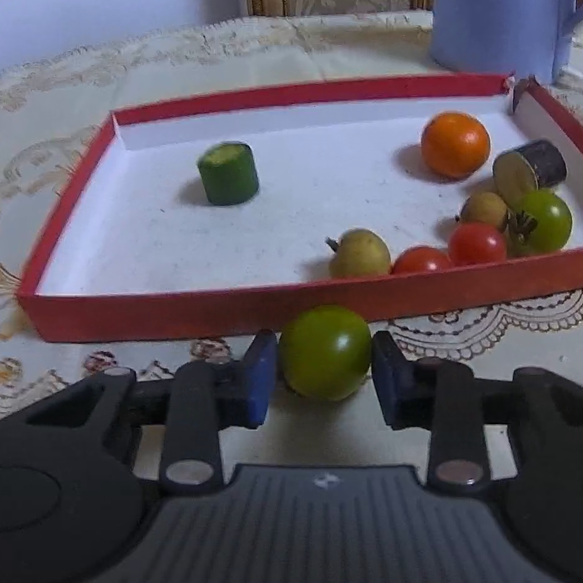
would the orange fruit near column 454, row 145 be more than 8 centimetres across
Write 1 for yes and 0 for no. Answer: 0
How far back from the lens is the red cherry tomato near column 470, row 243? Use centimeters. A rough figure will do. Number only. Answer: 21
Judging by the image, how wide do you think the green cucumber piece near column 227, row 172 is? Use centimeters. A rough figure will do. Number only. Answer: 3
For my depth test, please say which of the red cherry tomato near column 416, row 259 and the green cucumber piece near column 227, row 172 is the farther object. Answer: green cucumber piece
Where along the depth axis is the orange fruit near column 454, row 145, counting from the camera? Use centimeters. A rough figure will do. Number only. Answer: 27
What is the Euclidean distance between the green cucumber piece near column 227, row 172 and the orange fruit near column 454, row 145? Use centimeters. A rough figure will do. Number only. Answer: 13
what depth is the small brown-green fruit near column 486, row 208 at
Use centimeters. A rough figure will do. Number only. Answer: 22
